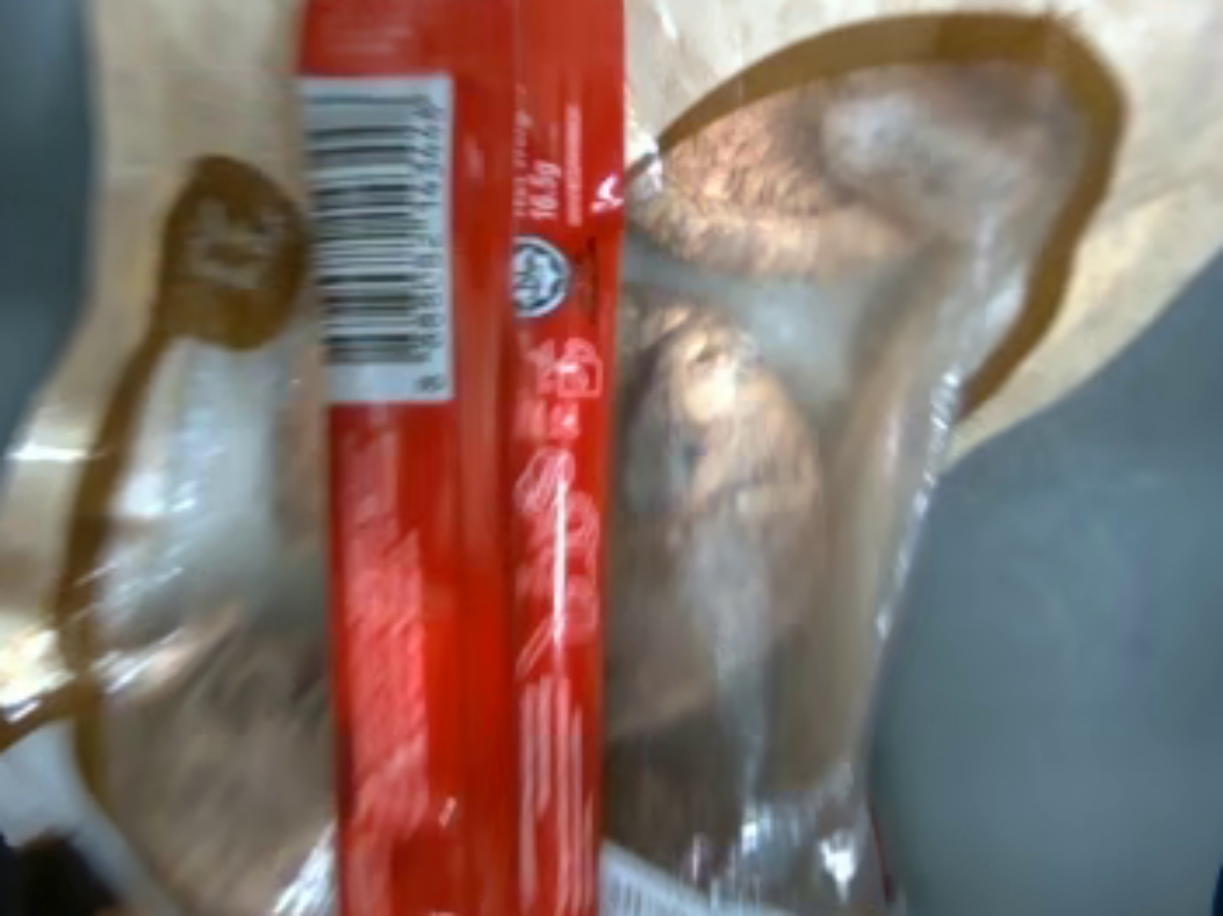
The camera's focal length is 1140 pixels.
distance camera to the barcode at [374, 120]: 11.1 centimeters.
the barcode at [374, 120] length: 3.2 centimeters.
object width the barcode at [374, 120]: 1.3 centimeters.
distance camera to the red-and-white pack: 11.0 centimeters.
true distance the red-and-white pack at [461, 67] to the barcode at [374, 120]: 1.0 centimeters.
